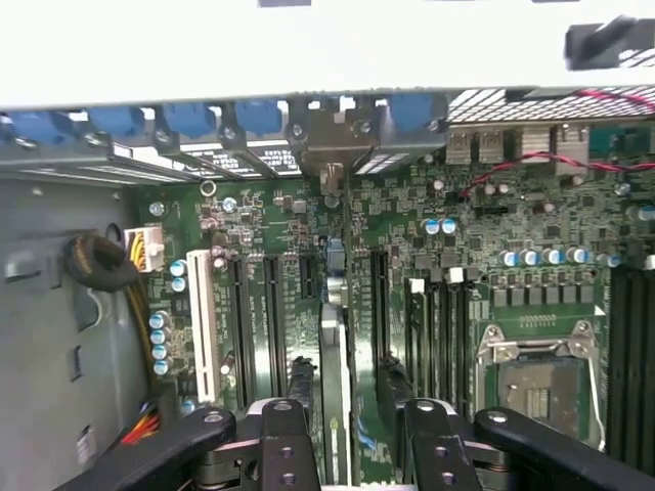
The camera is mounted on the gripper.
What distance is the motherboard seen at (409, 220) from the camera at? No need to be exact. 23 centimeters
How far off is the gpu seen at (333, 394) from whoever took this picture? No need to be exact. 17 centimeters
Say the depth of the spot at (537, 307). No need to be exact. 24 centimeters
Tell me the distance between the camera and the spot at (365, 430). No need to be exact. 24 centimeters
I want to know how far the spot at (603, 120) is from the camera. No need to be exact. 19 centimeters
Measured from the camera, is the spot at (520, 34) farther than the spot at (121, 366)? Answer yes or no. no
In terms of distance from the camera, does the spot at (171, 452) exceed the spot at (239, 175)? Answer yes or no. no
